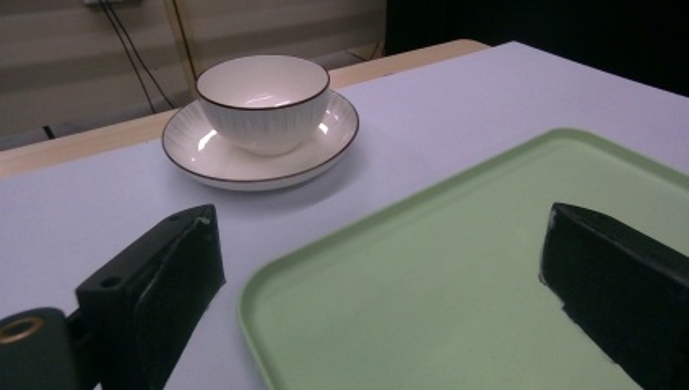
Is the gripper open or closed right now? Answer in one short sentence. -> The gripper is open.
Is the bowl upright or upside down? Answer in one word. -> Upright
Judging from the image, how far is point x=454, y=186 from the pale tabletop seen at x=73, y=212? -> 32 centimeters
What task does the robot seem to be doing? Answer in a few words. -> Possibly moving dishes onto a tray
Which is nearer in depth, point x=242, y=59 or point x=478, y=277? -> Point x=478, y=277
Estimate the distance that separates point x=496, y=21 and point x=460, y=285. -> 97 centimeters
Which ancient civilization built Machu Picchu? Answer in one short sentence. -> Machu Picchu was built by the Inca.
Is the pale tabletop seen at x=73, y=212 more in the foreground than point x=496, y=21? Answer yes or no. -> Yes
